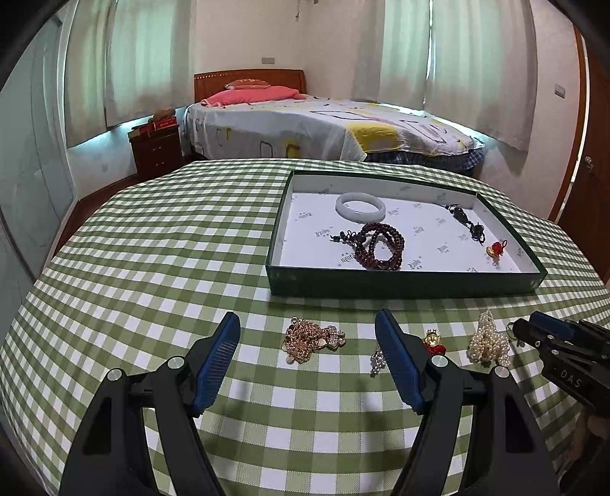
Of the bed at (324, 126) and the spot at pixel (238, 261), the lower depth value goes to the spot at pixel (238, 261).
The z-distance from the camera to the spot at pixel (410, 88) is 139.7 cm.
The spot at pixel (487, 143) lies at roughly 120.1 cm from the camera.
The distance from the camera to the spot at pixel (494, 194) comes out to 49.3 cm.
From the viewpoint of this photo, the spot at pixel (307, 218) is 29.1 cm away.
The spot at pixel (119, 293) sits 18.4 cm from the camera.
